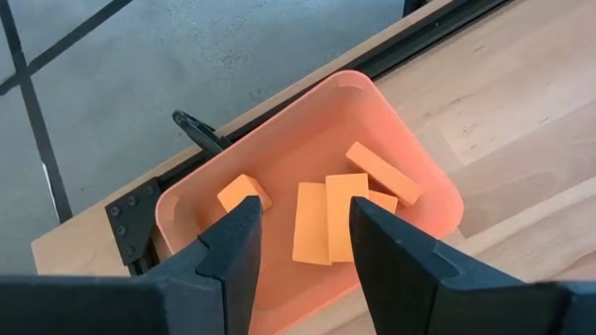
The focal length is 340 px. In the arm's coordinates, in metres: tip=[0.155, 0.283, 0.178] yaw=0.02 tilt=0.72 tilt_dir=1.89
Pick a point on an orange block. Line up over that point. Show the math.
Orange block: pixel (401, 185)
Where the gripper would land: (336, 246)
Offset right in the image ≈ 0.048 m
Offset up in the image ≈ 0.041 m
Image right, in the arm's axes = (cos(yaw), sin(yaw)) = (cos(0.02), sin(0.02)) = (1.000, 0.020)
Image up, in the arm's axes = (-sin(yaw), cos(yaw)) = (-0.020, 1.000)
Move = offset right × image right + offset up × image up = 0.048 × (1.000, 0.020) + 0.041 × (-0.020, 1.000) = (0.047, 0.042) m
New position = tip + move = (0.155, 0.283) + (0.047, 0.042) = (0.202, 0.325) m
Distance to move = √(0.047² + 0.042²) = 0.063 m
Lined up to begin with (within 0.02 m)? 0.063 ≥ 0.02, so no
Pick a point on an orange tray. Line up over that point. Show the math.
Orange tray: pixel (290, 152)
Where the gripper would land: (336, 246)
Offset right in the image ≈ -0.037 m
Offset up in the image ≈ 0.081 m
Image right, in the arm's axes = (cos(yaw), sin(yaw)) = (cos(0.02), sin(0.02)) = (1.000, 0.020)
Image up, in the arm's axes = (-sin(yaw), cos(yaw)) = (-0.020, 1.000)
Move = offset right × image right + offset up × image up = -0.037 × (1.000, 0.020) + 0.081 × (-0.020, 1.000) = (-0.039, 0.080) m
New position = tip + move = (0.155, 0.283) + (-0.039, 0.080) = (0.116, 0.363) m
Distance to move = √((-0.039)² + 0.080²) = 0.089 m
Lined up to begin with (within 0.02 m)? 0.089 ≥ 0.02, so no
